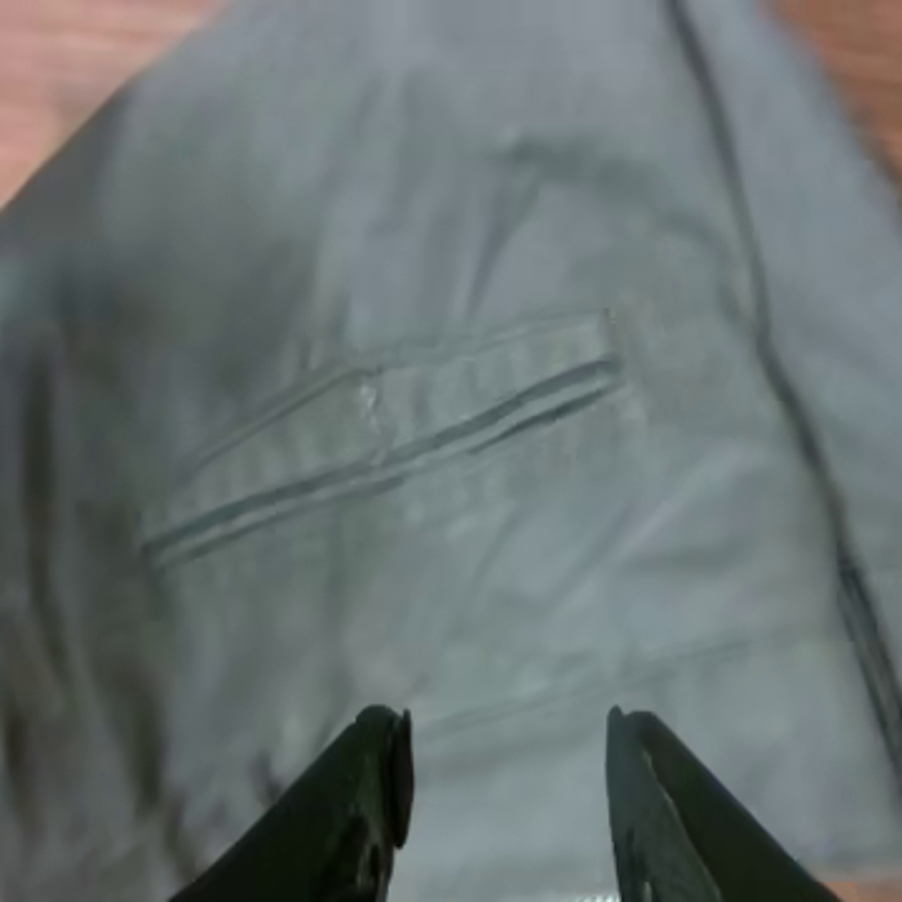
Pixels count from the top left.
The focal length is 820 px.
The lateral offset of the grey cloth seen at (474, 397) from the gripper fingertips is 1.0 centimeters to the left.
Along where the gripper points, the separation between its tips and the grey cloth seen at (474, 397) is 13.5 centimeters.
